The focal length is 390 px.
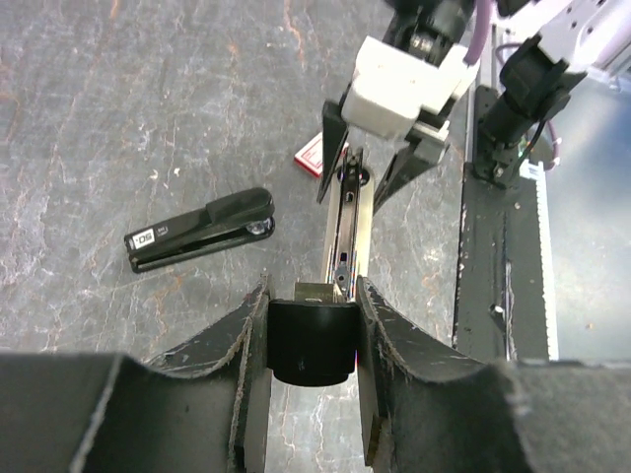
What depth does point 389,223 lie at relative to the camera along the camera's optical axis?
0.477 m

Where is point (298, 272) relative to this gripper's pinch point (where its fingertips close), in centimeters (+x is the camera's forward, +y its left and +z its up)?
(27.0, 2.3, -1.8)

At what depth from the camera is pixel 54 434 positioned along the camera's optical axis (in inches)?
1.20

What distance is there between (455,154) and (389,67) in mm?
374

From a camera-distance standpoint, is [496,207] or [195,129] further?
[496,207]

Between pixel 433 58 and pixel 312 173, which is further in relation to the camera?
pixel 312 173

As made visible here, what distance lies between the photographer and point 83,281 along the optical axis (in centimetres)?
36.5

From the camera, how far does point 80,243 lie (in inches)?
15.01

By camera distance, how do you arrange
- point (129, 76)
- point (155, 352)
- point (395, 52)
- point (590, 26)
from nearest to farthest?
point (395, 52), point (155, 352), point (590, 26), point (129, 76)

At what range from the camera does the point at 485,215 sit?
0.516 metres

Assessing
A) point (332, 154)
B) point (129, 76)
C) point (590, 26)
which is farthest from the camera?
point (129, 76)

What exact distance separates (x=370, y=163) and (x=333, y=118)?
241mm

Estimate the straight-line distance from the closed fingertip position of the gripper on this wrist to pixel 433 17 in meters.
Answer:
0.232

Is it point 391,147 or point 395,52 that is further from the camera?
point 391,147

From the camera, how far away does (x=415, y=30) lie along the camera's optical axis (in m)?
0.280

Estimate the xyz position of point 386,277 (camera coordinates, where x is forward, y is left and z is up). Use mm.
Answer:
(441, -74, -46)

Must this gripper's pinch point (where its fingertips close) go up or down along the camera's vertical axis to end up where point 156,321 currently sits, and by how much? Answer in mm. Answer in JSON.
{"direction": "down", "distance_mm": 60}

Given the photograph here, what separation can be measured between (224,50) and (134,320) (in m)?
0.398

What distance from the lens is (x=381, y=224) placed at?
1.553 feet

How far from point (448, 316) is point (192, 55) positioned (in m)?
0.481

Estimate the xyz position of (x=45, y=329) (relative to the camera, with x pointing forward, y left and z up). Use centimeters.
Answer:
(34.0, 24.5, -8.2)

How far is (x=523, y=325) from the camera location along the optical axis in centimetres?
44.8

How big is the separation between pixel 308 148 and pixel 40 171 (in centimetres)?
29.7

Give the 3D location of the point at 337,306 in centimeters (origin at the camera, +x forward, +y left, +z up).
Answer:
(11.3, -0.5, -2.0)

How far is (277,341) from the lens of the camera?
0.284 feet

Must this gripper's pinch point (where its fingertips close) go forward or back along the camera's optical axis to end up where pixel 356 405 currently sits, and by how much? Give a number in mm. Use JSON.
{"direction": "back", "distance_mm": 94}

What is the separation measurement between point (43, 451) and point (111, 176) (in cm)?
45.2
